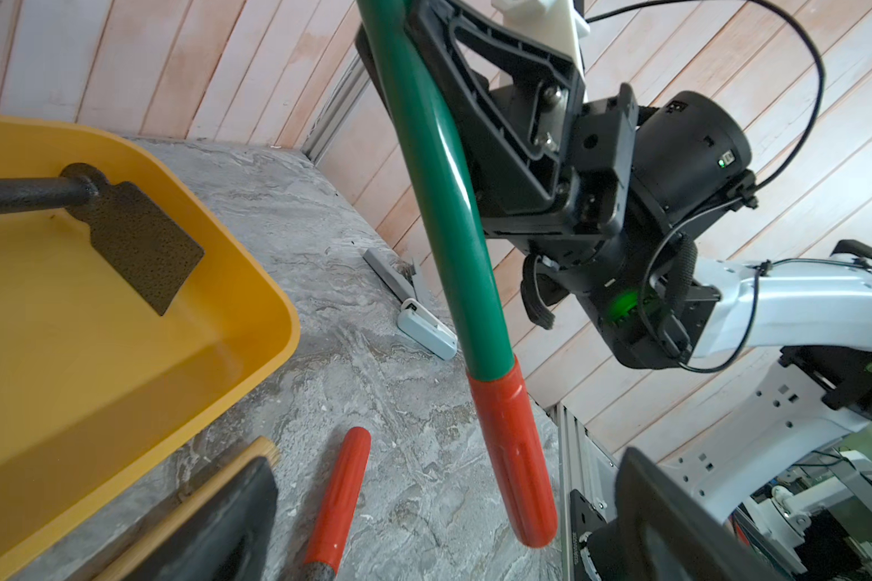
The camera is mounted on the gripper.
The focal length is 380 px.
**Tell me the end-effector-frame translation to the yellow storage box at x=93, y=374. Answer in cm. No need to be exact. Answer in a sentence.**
You'd move 24 centimeters left, 9 centimeters down and 13 centimeters forward.

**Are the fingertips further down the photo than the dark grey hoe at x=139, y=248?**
Yes.

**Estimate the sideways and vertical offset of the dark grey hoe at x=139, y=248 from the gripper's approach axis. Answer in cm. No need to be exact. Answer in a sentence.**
The sideways and vertical offset from the gripper's axis to the dark grey hoe at x=139, y=248 is 25 centimeters left and 5 centimeters down.

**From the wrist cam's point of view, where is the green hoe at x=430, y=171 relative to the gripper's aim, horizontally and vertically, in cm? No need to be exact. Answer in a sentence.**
Slide 0 centimeters left and 5 centimeters up.

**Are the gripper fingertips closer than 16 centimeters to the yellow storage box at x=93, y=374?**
No

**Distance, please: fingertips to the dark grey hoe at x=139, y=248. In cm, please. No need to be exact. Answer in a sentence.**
Distance is 33 centimeters.

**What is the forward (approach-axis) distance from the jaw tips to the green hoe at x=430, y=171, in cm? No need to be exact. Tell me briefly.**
About 6 centimeters, forward only.

